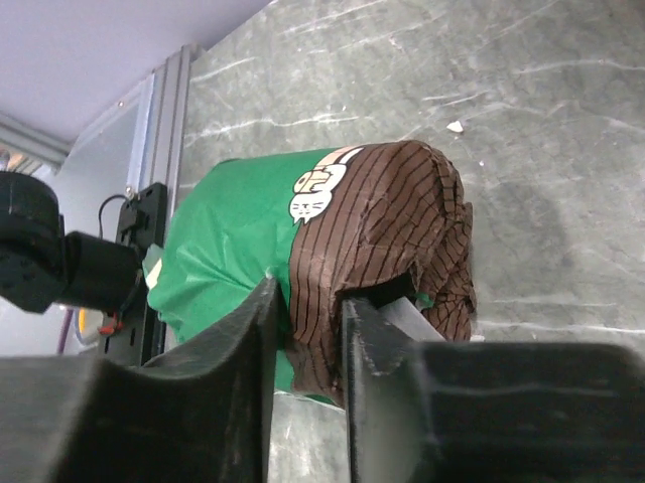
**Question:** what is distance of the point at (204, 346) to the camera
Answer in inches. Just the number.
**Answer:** 3

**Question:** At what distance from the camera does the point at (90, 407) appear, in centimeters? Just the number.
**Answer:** 3

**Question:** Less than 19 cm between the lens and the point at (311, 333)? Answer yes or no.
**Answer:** yes

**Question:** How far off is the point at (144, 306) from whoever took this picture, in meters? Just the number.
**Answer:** 0.34

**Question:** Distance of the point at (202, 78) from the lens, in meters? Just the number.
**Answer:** 0.44

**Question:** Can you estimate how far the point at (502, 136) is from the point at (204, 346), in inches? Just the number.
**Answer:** 8

